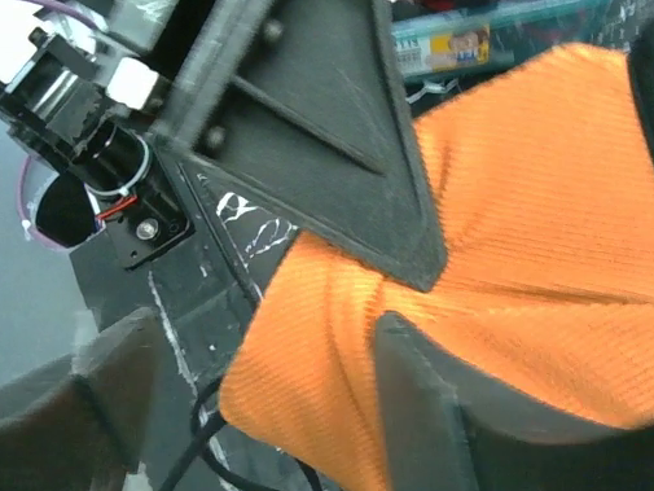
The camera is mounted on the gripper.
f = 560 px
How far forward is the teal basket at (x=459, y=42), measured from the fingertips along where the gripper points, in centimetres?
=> Approximately 28.4 cm
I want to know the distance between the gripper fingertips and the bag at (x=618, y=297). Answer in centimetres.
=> Approximately 8.6 cm
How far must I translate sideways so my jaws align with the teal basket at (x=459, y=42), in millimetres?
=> Right by 128 mm
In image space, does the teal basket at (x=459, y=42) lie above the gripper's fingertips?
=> Yes
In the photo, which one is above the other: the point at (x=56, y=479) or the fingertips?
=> The fingertips
